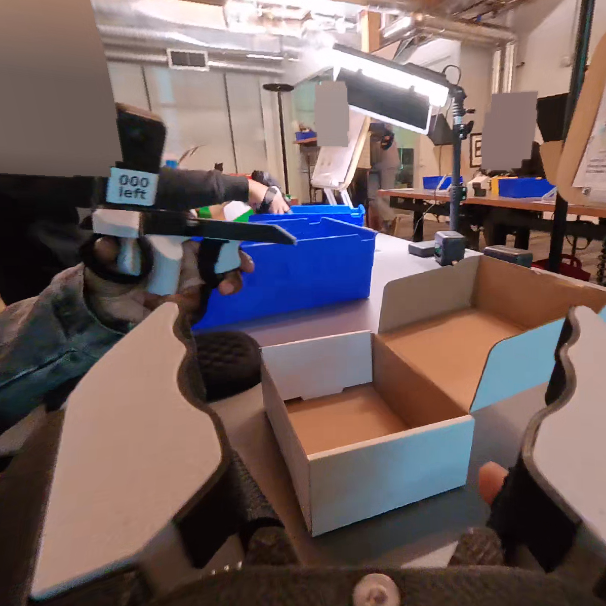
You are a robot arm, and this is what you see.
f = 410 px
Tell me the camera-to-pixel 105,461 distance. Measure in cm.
It's roughly 7.7 cm from the lens.

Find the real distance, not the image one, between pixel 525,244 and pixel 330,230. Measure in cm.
Roughly 220.1 cm in a straight line.

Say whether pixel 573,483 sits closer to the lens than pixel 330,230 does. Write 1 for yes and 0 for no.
1

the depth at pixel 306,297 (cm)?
Looks like 59.4 cm.

